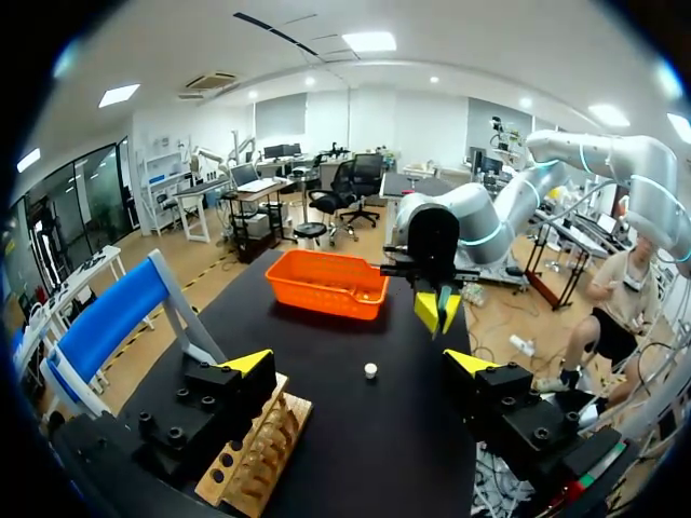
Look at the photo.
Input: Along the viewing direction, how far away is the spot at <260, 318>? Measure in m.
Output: 0.53
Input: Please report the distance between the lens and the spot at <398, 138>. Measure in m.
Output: 4.28
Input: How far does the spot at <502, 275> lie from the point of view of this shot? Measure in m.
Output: 1.94
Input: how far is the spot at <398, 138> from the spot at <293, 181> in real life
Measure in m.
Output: 3.20
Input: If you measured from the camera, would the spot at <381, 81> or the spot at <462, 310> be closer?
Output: spot at <462, 310>
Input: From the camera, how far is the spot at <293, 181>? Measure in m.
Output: 2.23
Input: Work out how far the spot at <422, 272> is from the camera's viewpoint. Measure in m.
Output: 0.29
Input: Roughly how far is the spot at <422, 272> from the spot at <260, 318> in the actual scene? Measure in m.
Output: 0.42
